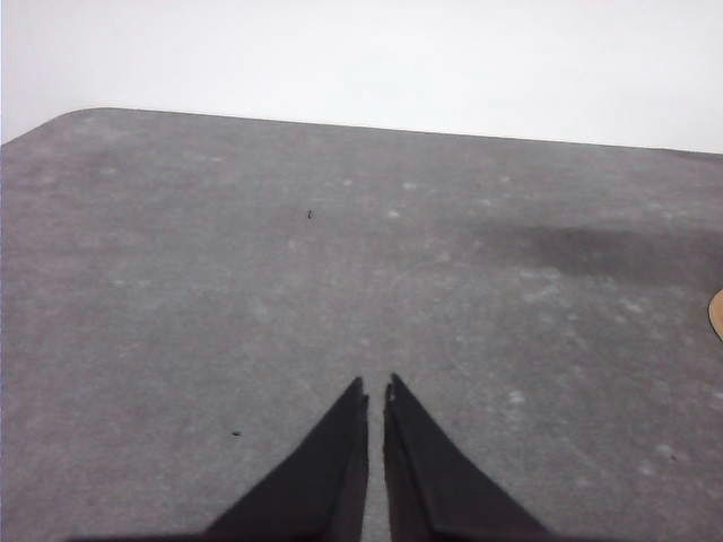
3D dist the spot at (53, 524) to the spot at (650, 167) ... 68.5 centimetres
depth offset the spot at (67, 268) relative to the spot at (53, 524) ... 15.4 centimetres
direct distance the spot at (572, 43)–the spot at (36, 294) ... 62.9 centimetres
depth reading for the spot at (696, 471) ... 25.6 centimetres
depth to the spot at (650, 167) ... 64.6 centimetres
the spot at (565, 228) depth estimate ... 48.0 centimetres
the spot at (36, 294) depth value ... 33.6 centimetres
camera depth of the spot at (572, 43) ... 63.9 centimetres
